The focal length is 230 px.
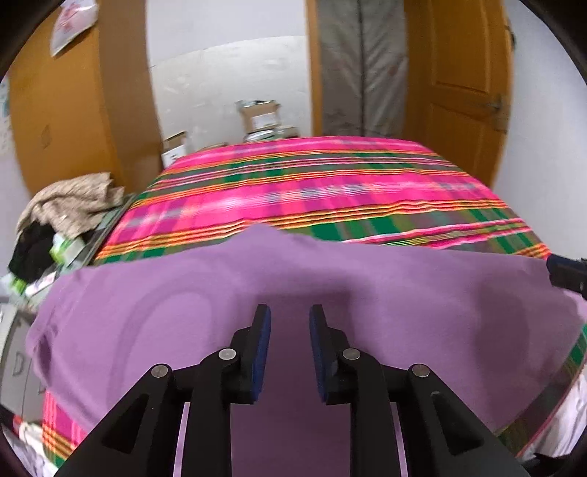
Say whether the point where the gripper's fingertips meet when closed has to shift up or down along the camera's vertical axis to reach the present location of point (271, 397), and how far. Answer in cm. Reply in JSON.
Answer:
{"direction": "down", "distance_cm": 5.9}

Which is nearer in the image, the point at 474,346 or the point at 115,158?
the point at 474,346

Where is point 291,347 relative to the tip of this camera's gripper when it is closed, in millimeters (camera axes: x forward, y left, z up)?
(20, 0, -32)

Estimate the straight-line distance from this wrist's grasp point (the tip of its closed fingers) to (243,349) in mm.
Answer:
52

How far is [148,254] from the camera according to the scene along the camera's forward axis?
25.1cm

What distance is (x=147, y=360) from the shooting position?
13.9 cm

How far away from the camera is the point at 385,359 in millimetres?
137

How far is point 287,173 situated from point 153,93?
1.29 meters

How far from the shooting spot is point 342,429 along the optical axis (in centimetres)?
10.5

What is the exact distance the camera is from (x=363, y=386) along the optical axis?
0.197ft

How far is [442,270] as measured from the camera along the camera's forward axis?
0.608 ft

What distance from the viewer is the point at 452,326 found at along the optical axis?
14.6 cm

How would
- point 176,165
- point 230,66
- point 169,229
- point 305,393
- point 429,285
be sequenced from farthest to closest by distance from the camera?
point 230,66, point 176,165, point 169,229, point 429,285, point 305,393

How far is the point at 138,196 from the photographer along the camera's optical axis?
0.39m

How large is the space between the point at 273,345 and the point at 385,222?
0.679ft

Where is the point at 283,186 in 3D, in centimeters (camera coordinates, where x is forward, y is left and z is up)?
(35.3, 1.4, 10.5)

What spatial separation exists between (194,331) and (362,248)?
16.6 cm

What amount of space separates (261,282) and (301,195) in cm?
18.2

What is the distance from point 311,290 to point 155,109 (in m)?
1.48

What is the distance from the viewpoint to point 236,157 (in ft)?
1.61

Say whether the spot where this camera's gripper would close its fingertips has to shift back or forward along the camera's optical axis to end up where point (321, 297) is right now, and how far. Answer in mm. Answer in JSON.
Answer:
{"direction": "forward", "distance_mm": 47}

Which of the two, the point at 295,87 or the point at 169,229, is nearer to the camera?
the point at 169,229

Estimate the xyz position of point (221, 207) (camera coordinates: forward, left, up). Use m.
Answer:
(0.318, 0.105, 0.066)

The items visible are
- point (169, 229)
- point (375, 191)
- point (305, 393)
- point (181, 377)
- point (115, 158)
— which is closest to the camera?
point (181, 377)

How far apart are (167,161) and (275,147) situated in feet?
3.17

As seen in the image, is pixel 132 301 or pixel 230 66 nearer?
pixel 132 301

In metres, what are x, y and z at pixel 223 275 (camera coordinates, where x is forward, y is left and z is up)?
(0.200, 0.062, -0.021)
